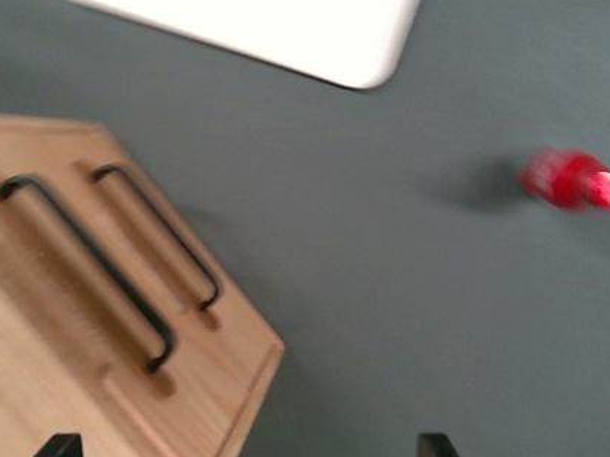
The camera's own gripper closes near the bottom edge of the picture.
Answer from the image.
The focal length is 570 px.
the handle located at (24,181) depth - 15.4 inches.
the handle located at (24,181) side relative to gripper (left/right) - Left.
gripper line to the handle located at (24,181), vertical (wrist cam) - Up: 2.7 inches.
